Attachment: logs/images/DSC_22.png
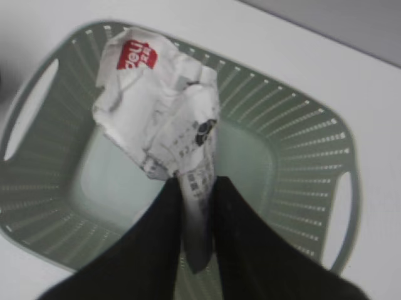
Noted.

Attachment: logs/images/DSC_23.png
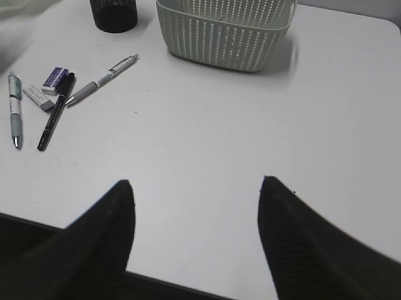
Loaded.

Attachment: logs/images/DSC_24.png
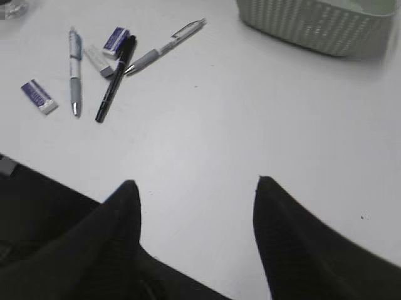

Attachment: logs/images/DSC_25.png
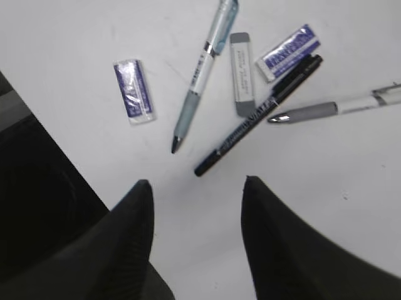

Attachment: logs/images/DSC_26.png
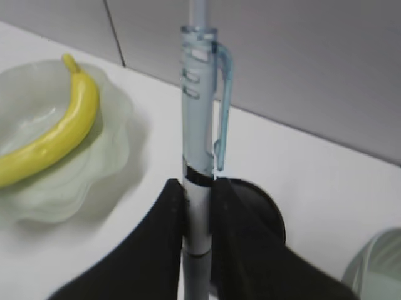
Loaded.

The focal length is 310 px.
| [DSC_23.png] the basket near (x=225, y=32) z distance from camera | 43.2 cm |
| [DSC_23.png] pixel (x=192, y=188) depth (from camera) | 36.5 cm |
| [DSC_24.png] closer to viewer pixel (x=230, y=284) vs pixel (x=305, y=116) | Pixel (x=230, y=284) |
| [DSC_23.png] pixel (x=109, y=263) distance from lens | 9.0 cm |
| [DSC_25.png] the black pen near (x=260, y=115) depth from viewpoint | 24.7 cm |
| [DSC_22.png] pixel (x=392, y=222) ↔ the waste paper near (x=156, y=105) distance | 28.9 cm |
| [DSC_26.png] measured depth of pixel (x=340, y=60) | 29.5 cm |
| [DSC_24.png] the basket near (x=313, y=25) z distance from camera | 37.7 cm |
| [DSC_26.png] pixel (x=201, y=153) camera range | 10.3 cm |
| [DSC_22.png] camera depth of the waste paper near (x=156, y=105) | 10.4 cm |
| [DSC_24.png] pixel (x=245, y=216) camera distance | 33.0 cm |
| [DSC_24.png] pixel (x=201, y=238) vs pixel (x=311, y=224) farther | Pixel (x=201, y=238) |
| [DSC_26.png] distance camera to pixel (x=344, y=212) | 33.2 cm |
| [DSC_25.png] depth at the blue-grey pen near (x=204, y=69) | 24.5 cm |
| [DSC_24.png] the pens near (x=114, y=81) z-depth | 39.3 cm |
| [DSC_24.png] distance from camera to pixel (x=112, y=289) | 8.6 cm |
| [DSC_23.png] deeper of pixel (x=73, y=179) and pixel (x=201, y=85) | Pixel (x=201, y=85) |
